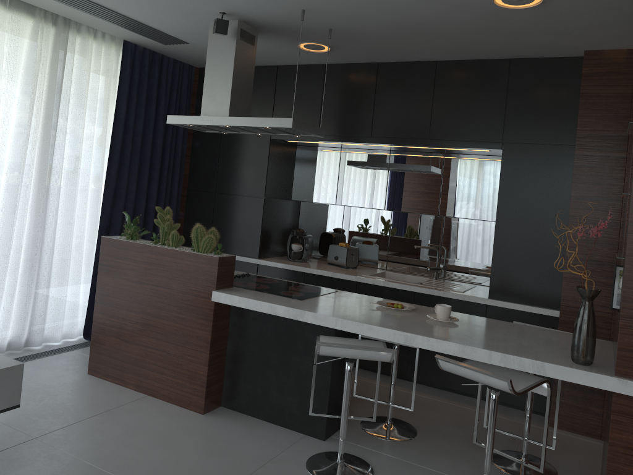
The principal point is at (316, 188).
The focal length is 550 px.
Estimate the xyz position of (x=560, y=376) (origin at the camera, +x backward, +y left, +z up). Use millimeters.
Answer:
(-2389, -1067, -820)

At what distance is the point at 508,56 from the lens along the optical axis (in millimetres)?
4028

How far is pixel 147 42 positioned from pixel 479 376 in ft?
12.4

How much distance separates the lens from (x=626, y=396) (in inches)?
90.3

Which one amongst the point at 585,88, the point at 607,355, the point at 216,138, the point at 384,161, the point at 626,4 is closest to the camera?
the point at 607,355

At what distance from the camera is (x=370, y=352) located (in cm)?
259

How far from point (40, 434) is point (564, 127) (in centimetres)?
377

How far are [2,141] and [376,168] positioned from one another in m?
3.01

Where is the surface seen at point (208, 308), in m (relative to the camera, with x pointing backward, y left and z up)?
(-3.34, 0.66, -0.73)

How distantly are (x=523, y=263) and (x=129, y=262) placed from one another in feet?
9.08

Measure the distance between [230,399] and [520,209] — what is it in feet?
7.87

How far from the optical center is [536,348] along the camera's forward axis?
8.74 feet

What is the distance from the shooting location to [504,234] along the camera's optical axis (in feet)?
13.2

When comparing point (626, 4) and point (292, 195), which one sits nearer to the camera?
point (626, 4)

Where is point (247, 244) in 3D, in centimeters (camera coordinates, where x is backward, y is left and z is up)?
(-507, 64, -52)

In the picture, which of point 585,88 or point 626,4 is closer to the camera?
point 626,4

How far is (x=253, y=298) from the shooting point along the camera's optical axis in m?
3.20

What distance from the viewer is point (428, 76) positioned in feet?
14.3

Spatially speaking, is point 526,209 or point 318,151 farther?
point 318,151

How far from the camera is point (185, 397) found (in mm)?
3392

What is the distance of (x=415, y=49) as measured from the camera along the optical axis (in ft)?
13.4

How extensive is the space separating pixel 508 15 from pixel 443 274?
245cm

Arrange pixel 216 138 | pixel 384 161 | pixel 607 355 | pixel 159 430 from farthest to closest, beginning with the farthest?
pixel 216 138
pixel 384 161
pixel 159 430
pixel 607 355
